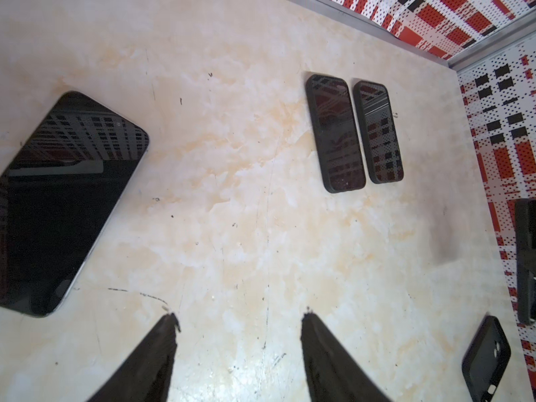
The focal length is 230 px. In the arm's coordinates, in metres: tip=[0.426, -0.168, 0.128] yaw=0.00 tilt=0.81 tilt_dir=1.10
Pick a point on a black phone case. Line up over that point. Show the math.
Black phone case: pixel (316, 76)
Spot straight below the gripper: (178, 291)
Error right in the picture ≈ 0.163 m
Error up in the picture ≈ 0.245 m
Picture right, in the arm's axes = (cos(yaw), sin(yaw)) = (cos(0.00), sin(0.00)) = (1.000, 0.000)
Picture up, in the arm's axes = (-sin(yaw), cos(yaw)) = (0.000, 1.000)
Move = error right × picture right + error up × picture up = 0.163 × (1.000, 0.000) + 0.245 × (0.000, 1.000) = (0.163, 0.245) m
New position = tip + move = (0.426, -0.168) + (0.163, 0.245) = (0.589, 0.077) m
Length of the move = √(0.163² + 0.245²) = 0.294 m
Lined up to begin with (within 0.02 m)? 0.294 ≥ 0.02, so no
